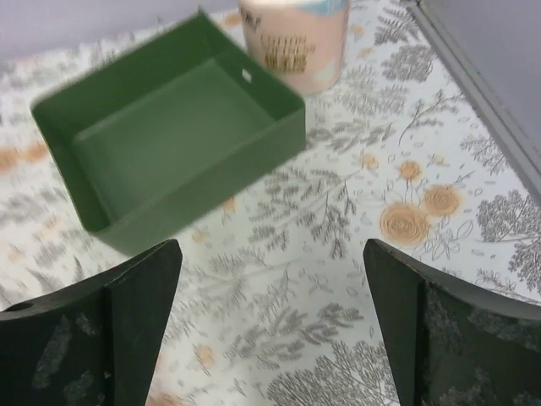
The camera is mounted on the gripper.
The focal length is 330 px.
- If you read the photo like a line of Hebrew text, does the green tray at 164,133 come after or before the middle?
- After.
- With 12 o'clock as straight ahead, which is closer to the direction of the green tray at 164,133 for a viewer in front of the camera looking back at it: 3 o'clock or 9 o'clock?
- 3 o'clock.
